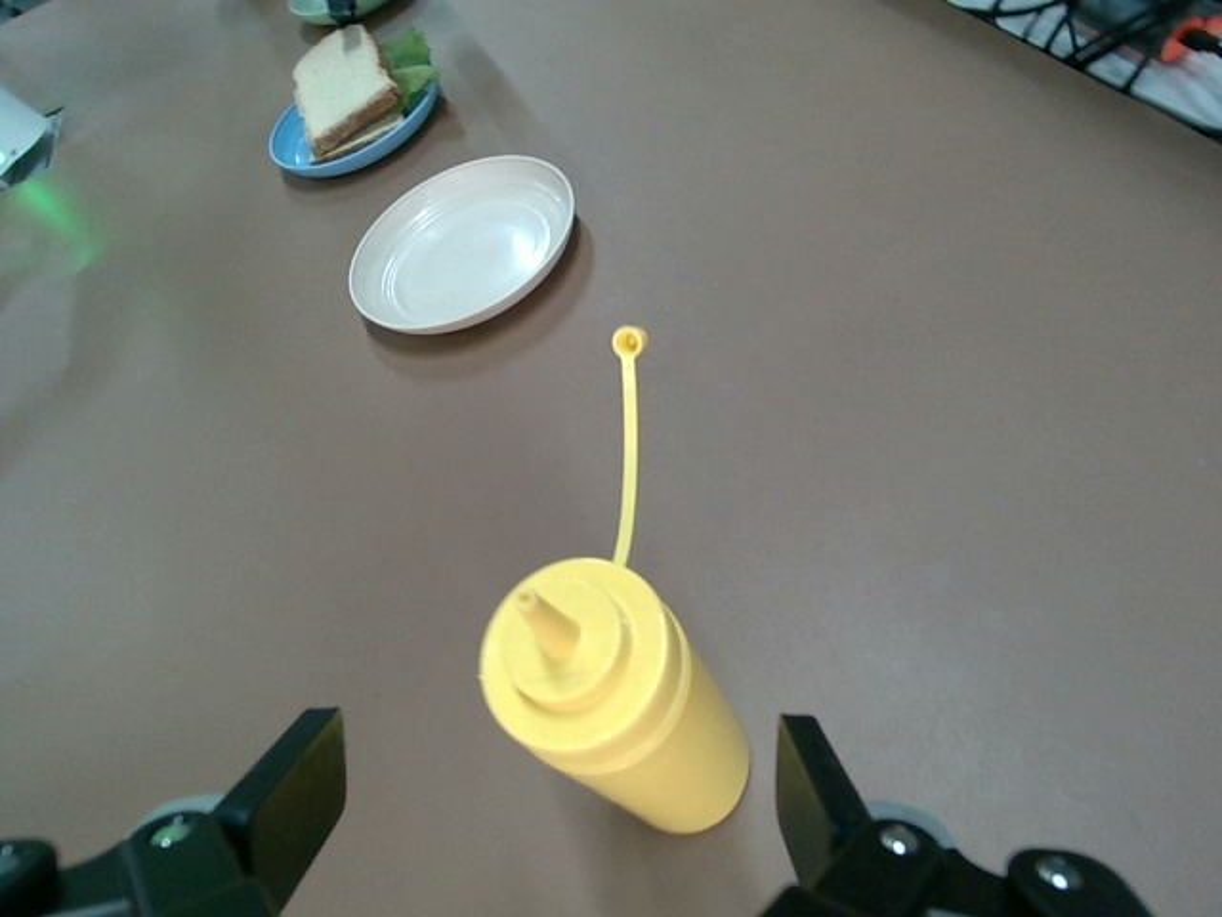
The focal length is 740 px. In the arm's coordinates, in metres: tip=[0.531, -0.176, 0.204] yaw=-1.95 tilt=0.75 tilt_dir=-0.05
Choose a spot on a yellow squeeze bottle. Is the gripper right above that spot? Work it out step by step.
Yellow squeeze bottle: pixel (596, 679)
Going straight down, the gripper lands at: (726, 837)
Offset right in the picture ~ -0.004 m
Offset up in the picture ~ 0.022 m
Picture right, in the arm's axes = (cos(yaw), sin(yaw)) = (cos(-1.95), sin(-1.95)) = (-0.370, -0.929)
Picture up, in the arm's axes = (-sin(yaw), cos(yaw)) = (0.929, -0.370)
Move = offset right * picture right + offset up * picture up = -0.004 * (-0.370, -0.929) + 0.022 * (0.929, -0.370) = (0.022, -0.004) m
Goal = tip + move = (0.531, -0.176) + (0.022, -0.004) = (0.553, -0.180) m
Distance to move = sqrt(0.022**2 + (-0.004)**2) = 0.022 m
Lined up (within 0.02 m)? 0.022 >= 0.02, so no
